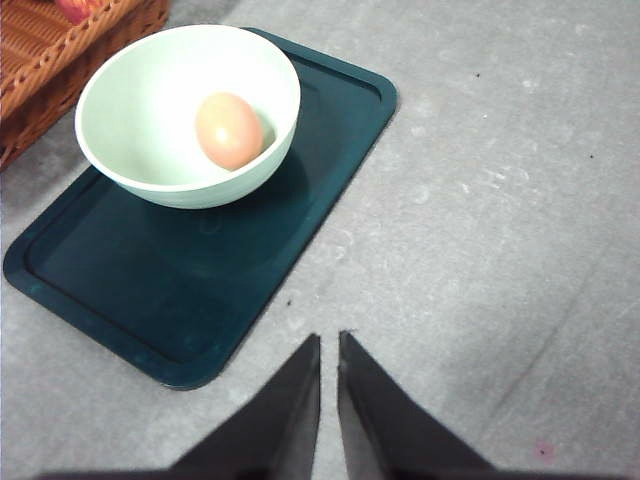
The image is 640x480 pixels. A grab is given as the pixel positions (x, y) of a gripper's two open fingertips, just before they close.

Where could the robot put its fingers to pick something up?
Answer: [[84, 178], [205, 105]]

